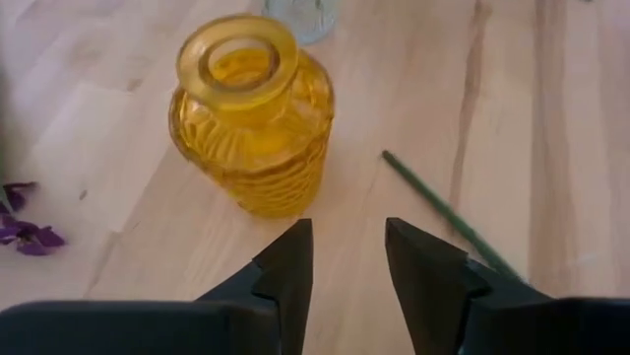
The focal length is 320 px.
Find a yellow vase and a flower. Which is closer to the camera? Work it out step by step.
Yellow vase: pixel (250, 116), depth: about 11.7 cm
Flower: pixel (37, 240), depth: about 18.3 cm
Comparison: 11.7 < 18.3
Closer: yellow vase
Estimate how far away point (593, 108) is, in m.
0.23
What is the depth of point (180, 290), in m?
0.18
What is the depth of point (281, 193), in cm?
15.6
